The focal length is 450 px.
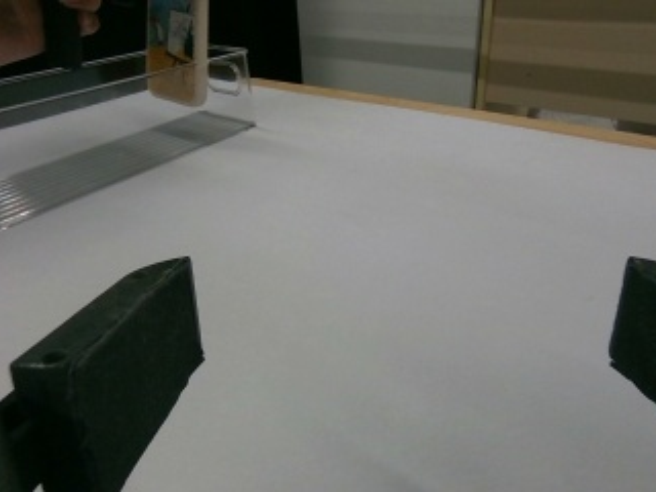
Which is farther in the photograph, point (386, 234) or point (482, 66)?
point (482, 66)

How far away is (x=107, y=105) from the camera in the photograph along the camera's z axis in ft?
1.191

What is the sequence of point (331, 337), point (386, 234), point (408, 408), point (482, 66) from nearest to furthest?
point (408, 408), point (331, 337), point (386, 234), point (482, 66)

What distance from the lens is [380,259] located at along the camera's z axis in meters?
0.255

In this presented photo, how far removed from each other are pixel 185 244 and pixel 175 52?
0.207 meters

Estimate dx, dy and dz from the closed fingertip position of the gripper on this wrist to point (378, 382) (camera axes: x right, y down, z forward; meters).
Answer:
(0.003, 0.050, 0.071)

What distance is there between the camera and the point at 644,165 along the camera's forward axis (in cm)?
32.1

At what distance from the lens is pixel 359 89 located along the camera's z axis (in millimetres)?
1718

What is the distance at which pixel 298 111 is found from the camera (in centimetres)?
51.0

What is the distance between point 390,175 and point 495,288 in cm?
14.9

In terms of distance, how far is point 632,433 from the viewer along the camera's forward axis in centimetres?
15.0

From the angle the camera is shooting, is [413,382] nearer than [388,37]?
Yes

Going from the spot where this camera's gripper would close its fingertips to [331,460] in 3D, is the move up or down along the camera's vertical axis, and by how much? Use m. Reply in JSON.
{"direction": "down", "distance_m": 0.069}

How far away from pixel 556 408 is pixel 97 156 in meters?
0.365

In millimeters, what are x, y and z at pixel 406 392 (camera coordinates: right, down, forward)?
(32, 59, 176)

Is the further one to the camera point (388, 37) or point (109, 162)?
point (388, 37)

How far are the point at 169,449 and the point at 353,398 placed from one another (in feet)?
0.231

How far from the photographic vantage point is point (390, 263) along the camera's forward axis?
25.0cm

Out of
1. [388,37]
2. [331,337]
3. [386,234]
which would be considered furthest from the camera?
[388,37]

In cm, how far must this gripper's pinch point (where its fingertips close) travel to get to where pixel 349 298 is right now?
12.0

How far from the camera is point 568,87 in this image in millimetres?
1292

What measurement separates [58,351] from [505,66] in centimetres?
156.5

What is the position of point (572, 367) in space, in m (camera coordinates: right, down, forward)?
(0.102, 0.051, 0.177)

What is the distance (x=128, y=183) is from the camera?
14.60 inches

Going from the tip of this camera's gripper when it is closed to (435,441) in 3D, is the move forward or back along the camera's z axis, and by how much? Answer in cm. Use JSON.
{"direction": "forward", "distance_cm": 4.6}

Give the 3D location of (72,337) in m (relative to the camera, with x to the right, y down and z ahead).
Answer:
(-0.035, 0.013, 0.065)

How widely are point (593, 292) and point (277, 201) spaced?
20.9 centimetres
